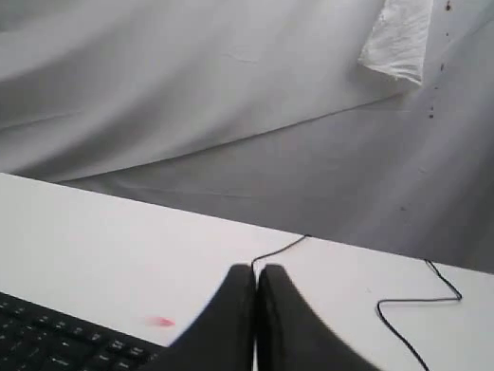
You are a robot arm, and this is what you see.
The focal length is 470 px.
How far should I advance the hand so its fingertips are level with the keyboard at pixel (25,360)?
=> 0.212 meters along the approach axis.
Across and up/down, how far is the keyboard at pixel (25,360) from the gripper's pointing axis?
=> It's 0.182 meters to the left and 0.188 meters down in the gripper's frame.
